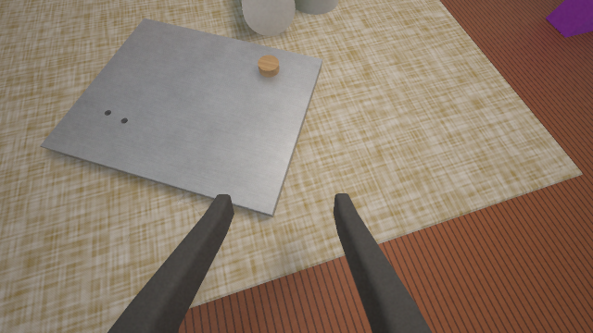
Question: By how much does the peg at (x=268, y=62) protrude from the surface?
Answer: 0.9 cm.

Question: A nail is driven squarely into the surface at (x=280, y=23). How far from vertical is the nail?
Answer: 90 deg.

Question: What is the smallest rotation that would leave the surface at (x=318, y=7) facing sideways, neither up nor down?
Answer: 0 deg.

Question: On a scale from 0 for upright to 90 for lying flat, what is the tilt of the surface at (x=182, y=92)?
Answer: 90 deg.

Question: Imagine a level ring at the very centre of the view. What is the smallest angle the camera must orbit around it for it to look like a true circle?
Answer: 21 deg.

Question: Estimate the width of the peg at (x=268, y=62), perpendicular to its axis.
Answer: 2.2 cm.

